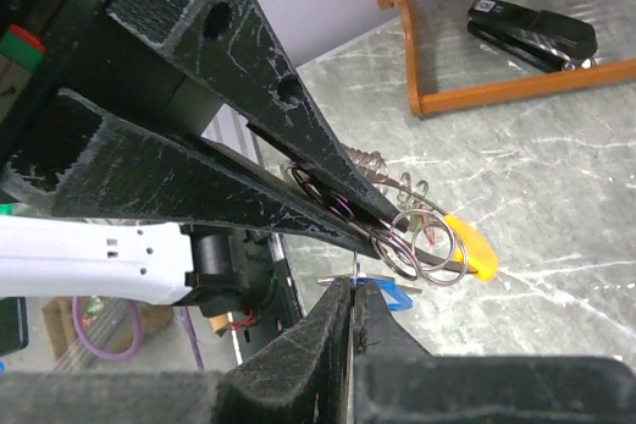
Input: If a grayscale depth render shows close things white and distant things black, which would be blacker, the black stapler or the yellow-tagged key seen at <484, 260>?
A: the black stapler B: the yellow-tagged key
Output: A
Input: Does dragging the black stapler rightward take it away from the middle of the image?
A: no B: yes
Output: B
Input: After exchanging the two side halves of this picture, would the left half contain the black stapler?
A: yes B: no
Output: A
Input: With focus locked on the yellow-tagged key seen at <484, 260>, does the black stapler sit in front of the focus or behind the focus?
A: in front of the focus B: behind the focus
Output: B
